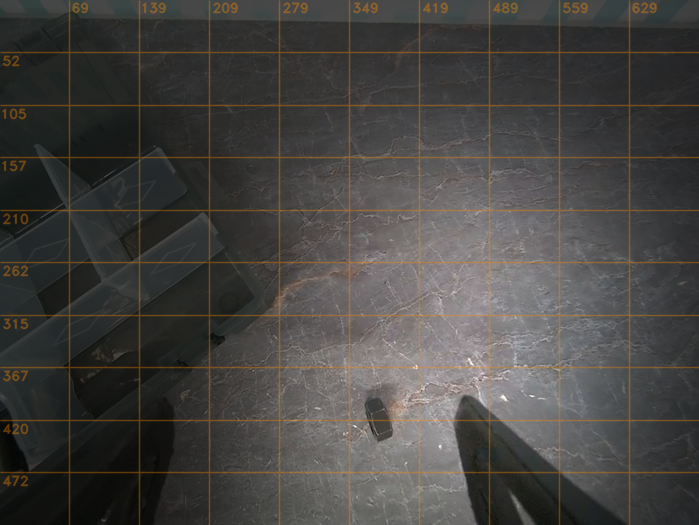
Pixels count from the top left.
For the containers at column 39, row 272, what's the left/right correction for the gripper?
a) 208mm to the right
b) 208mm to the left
b)
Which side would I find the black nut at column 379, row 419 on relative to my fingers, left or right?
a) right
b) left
a)
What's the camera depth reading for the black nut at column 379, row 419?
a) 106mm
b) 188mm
b)
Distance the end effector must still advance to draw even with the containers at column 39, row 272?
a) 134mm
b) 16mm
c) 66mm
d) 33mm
a)
